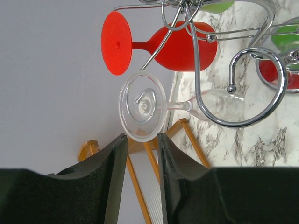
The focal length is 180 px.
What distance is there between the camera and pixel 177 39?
0.266m

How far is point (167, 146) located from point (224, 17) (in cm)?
48.9

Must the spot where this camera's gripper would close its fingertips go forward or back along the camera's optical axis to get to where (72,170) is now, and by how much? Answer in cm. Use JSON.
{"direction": "back", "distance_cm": 7.4}

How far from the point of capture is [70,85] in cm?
46.5

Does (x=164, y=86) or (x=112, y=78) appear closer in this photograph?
(x=112, y=78)

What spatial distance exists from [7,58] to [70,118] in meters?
0.189

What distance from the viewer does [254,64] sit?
0.418m

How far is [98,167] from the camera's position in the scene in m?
0.079

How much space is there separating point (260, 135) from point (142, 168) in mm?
363

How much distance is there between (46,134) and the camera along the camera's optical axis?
465 millimetres

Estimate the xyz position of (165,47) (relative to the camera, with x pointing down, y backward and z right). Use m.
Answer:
(-0.097, -0.262, 0.021)

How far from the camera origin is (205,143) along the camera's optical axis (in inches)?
21.00

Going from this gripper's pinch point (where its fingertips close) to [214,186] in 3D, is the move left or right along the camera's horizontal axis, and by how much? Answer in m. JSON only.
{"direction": "right", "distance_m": 0.020}

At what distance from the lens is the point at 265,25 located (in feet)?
0.718

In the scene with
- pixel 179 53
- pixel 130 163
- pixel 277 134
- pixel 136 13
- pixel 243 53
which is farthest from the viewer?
pixel 130 163

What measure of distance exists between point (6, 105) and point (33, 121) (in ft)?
0.209

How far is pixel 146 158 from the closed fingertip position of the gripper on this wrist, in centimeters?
51.3

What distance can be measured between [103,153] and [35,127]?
1.424 ft

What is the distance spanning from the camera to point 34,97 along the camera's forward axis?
42.7 centimetres

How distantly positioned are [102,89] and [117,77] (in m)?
0.055

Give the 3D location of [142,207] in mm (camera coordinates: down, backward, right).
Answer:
(265, -518, -26)

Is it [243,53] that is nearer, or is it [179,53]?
[243,53]

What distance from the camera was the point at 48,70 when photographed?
0.427 meters

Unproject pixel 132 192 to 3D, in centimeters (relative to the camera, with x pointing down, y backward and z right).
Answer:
(29.3, -68.5, -6.9)

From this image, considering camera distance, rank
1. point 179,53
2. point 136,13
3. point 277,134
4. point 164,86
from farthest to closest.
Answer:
point 164,86
point 136,13
point 277,134
point 179,53

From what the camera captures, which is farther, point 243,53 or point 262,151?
point 262,151

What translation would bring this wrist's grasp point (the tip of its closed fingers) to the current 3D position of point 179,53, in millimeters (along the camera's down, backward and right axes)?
(-110, -124, 50)
